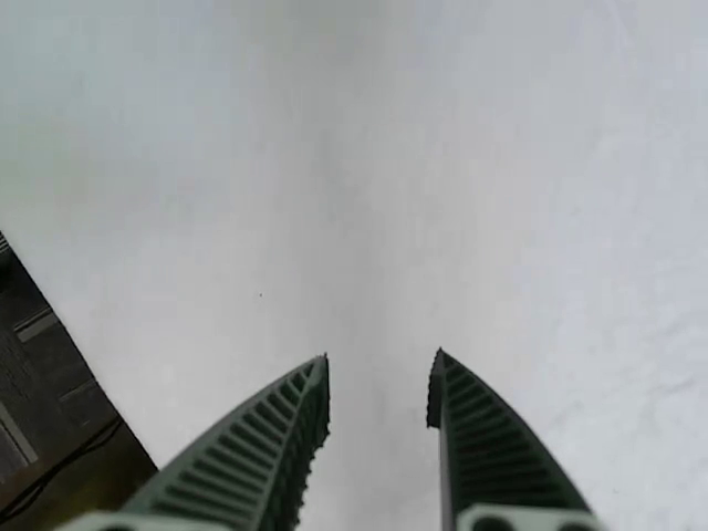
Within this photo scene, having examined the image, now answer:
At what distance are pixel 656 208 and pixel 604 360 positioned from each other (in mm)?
75

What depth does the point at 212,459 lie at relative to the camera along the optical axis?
0.289 feet

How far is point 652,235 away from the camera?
23.2cm

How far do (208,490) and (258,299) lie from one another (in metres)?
0.16

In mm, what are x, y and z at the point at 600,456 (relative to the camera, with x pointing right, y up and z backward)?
(121, -93, -247)

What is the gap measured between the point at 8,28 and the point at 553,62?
246 mm

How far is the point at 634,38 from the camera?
0.22 meters

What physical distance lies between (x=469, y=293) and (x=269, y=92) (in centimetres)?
13.2

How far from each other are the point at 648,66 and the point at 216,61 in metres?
0.19

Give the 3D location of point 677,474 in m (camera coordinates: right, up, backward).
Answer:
(0.161, -0.102, -0.247)

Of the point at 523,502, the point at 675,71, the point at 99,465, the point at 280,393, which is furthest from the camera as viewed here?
the point at 99,465

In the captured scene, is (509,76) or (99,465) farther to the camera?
(99,465)

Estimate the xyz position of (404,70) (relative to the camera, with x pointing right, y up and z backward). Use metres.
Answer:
(0.023, 0.089, -0.225)

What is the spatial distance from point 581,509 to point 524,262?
6.68 inches

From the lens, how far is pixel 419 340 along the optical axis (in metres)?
0.24

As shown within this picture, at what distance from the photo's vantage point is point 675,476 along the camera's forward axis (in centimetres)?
24.7

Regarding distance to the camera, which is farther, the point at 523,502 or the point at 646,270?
the point at 646,270

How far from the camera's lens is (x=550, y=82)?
0.739 feet

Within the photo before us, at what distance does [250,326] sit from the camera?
0.24 metres

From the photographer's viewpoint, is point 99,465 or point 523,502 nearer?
point 523,502

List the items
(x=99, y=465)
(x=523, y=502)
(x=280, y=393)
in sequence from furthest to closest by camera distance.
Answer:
(x=99, y=465), (x=280, y=393), (x=523, y=502)

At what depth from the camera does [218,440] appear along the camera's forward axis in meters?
0.09

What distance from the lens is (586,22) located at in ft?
0.73
